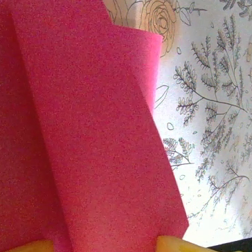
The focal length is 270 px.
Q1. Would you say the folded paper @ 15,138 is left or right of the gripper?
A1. left

